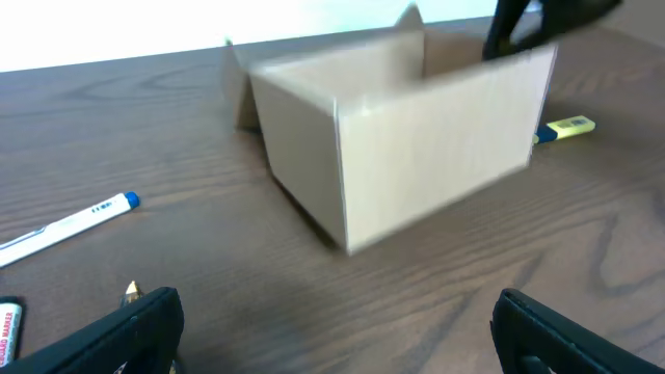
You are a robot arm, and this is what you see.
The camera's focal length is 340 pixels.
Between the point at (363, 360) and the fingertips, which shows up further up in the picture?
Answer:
The fingertips
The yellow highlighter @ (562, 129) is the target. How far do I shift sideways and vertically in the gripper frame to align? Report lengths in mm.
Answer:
Right by 282 mm, down by 45 mm
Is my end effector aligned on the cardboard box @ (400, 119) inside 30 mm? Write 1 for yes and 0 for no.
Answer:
0
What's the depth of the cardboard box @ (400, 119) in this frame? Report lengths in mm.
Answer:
198 mm
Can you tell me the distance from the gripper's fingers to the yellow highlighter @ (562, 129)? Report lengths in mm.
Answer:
440 mm
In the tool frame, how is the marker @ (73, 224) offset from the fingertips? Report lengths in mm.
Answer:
Left by 210 mm, down by 73 mm, forward by 156 mm
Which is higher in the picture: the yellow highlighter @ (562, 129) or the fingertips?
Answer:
The yellow highlighter @ (562, 129)
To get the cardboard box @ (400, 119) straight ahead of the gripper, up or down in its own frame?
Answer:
Up
